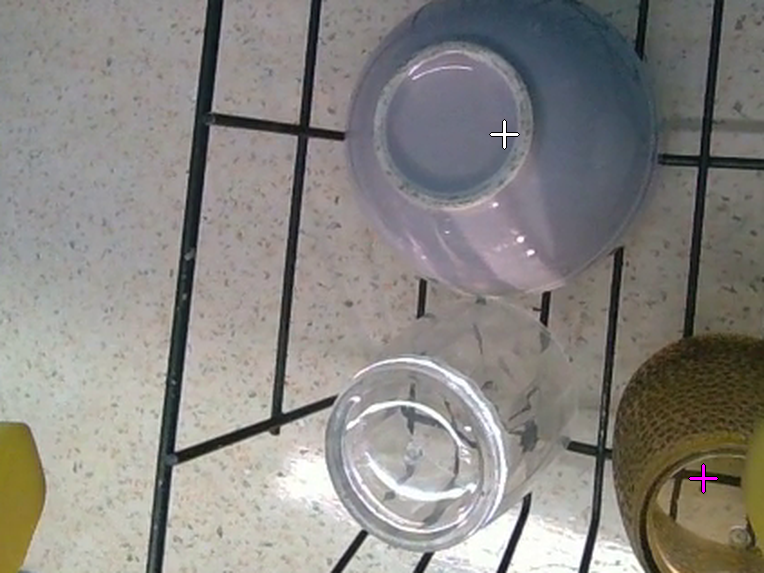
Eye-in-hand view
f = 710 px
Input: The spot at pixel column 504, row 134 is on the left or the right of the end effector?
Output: Right.
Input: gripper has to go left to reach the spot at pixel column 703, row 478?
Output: No.
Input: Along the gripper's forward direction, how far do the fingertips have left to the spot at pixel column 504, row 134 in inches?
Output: 5.0 inches.
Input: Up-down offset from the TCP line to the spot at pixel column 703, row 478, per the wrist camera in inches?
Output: Down: 5.2 inches.
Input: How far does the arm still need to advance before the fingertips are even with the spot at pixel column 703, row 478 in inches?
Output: 4.5 inches.
